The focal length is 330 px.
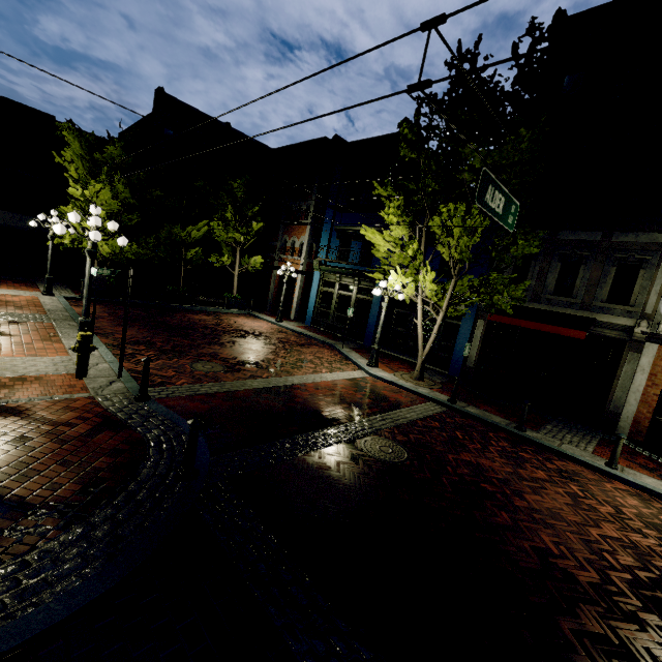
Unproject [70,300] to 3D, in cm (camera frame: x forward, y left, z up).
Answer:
(1527, 1200, 141)

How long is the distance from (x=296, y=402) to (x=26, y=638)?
6021mm

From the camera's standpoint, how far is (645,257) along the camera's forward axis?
10.8m

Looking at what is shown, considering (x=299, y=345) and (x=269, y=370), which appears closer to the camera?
(x=269, y=370)

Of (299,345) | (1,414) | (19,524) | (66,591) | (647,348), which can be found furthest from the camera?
(299,345)

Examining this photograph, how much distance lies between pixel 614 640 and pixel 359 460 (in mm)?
3737

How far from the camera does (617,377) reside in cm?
1109

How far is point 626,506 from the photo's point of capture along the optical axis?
21.2ft

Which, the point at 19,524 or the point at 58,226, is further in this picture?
the point at 58,226

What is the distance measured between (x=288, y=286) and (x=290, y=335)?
7586 mm

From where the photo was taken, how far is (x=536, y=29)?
29.1 feet

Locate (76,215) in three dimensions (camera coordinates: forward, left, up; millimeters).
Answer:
(7812, 6018, 2722)

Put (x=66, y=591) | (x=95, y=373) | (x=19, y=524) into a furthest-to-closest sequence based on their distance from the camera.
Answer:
(x=95, y=373) → (x=19, y=524) → (x=66, y=591)

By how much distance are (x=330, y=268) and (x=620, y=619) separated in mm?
18006

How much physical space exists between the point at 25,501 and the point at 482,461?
759 centimetres

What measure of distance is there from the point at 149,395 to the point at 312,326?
14.9m

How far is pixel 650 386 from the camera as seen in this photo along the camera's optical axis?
412 inches

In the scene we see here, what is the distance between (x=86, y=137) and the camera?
15.3m

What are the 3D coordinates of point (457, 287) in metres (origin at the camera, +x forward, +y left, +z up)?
(12.73, -4.87, 1.69)

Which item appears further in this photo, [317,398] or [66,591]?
[317,398]

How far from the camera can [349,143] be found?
19000mm

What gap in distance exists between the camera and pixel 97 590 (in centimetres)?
296

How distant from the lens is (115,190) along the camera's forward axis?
15.8 meters
